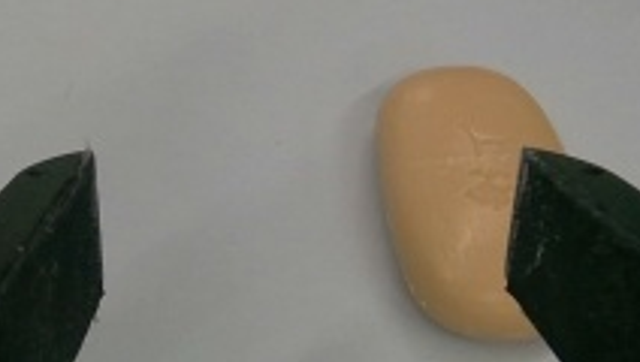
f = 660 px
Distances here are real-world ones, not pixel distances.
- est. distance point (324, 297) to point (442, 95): 74 mm
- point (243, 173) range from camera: 222 mm
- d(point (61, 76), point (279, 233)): 106 mm
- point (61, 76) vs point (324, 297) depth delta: 37 mm
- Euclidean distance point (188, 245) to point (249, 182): 30 mm
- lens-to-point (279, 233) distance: 211 mm
